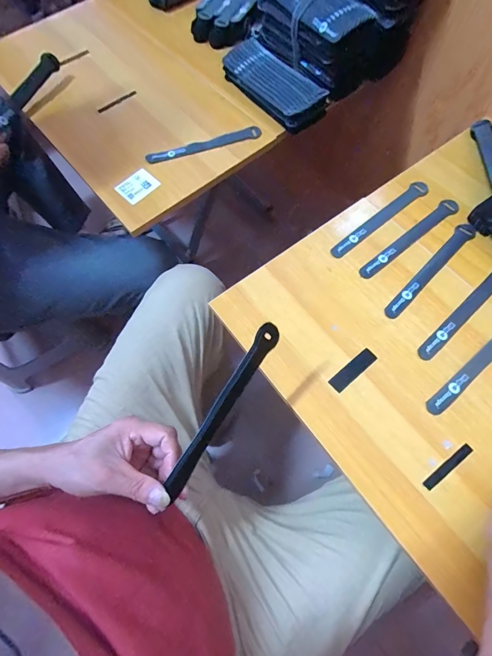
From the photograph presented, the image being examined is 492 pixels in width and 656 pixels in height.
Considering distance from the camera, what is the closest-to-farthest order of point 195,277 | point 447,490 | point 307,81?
1. point 447,490
2. point 195,277
3. point 307,81

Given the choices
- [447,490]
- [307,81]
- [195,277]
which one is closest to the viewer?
[447,490]

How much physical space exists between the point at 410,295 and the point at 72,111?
70.1 cm

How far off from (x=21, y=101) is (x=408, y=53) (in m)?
0.716

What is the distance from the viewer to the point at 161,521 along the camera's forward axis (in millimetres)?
334

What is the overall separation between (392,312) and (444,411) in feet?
0.440

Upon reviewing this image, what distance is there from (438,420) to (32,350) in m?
0.859

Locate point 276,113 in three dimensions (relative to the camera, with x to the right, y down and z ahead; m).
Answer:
(0.053, -0.369, 0.556)

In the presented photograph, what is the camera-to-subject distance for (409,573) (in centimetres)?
38.2

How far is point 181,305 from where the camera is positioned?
48.3cm

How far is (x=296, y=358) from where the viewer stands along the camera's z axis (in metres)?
0.412

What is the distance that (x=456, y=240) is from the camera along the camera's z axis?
0.471 m

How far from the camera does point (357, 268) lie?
0.463 meters

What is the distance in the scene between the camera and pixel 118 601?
10.38 inches

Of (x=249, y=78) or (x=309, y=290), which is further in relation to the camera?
(x=249, y=78)

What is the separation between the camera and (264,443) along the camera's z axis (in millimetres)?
832

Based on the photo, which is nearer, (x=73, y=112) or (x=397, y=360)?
(x=397, y=360)

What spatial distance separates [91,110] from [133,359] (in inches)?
20.70

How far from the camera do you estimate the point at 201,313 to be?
493 mm

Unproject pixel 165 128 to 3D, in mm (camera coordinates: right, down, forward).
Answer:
(-202, -498, 809)

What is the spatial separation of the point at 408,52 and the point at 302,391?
0.644m

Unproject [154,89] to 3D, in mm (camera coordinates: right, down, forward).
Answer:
(-194, -506, 688)

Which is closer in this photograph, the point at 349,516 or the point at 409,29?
the point at 349,516
